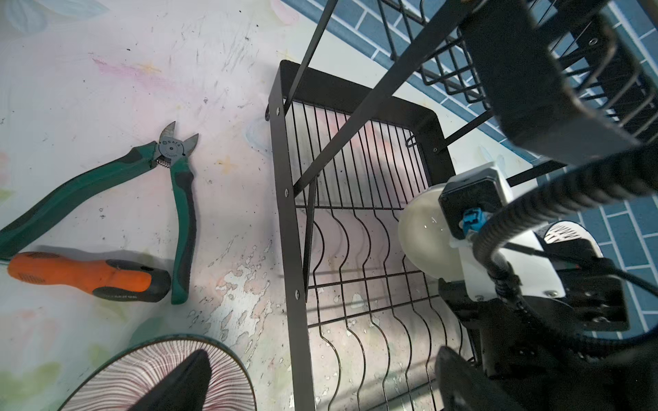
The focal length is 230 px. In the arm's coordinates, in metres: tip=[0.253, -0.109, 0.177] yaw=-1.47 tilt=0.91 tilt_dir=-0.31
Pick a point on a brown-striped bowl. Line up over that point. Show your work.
Brown-striped bowl: pixel (118, 387)
Where the gripper would land: (241, 333)
Error right in the image ≈ -0.086 m
Error up in the image ≈ -0.026 m
Image right, in the arm's axes = (cos(yaw), sin(yaw)) = (cos(-1.47), sin(-1.47)) = (0.101, -0.995)
Image up, in the arm's axes = (-sin(yaw), cos(yaw)) = (0.995, 0.101)
Move = error right × image right + error up × image up = -0.086 × (0.101, -0.995) + (-0.026) × (0.995, 0.101) = (-0.035, 0.083) m
New position = tip + move = (0.253, -0.109) + (-0.035, 0.083) = (0.218, -0.026) m
Distance to move = √((-0.035)² + 0.083²) = 0.090 m
Lined up already (within 0.02 m)? 0.090 ≥ 0.02, so no
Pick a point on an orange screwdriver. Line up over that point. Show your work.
Orange screwdriver: pixel (88, 274)
Where the gripper would land: (241, 333)
Error right in the image ≈ -0.123 m
Error up in the image ≈ 0.046 m
Image right, in the arm's axes = (cos(yaw), sin(yaw)) = (cos(-1.47), sin(-1.47)) = (0.101, -0.995)
Image up, in the arm's axes = (-sin(yaw), cos(yaw)) = (0.995, 0.101)
Move = error right × image right + error up × image up = -0.123 × (0.101, -0.995) + 0.046 × (0.995, 0.101) = (0.033, 0.127) m
New position = tip + move = (0.253, -0.109) + (0.033, 0.127) = (0.286, 0.018) m
Distance to move = √(0.033² + 0.127²) = 0.131 m
Lined up already (within 0.02 m)? 0.131 ≥ 0.02, so no
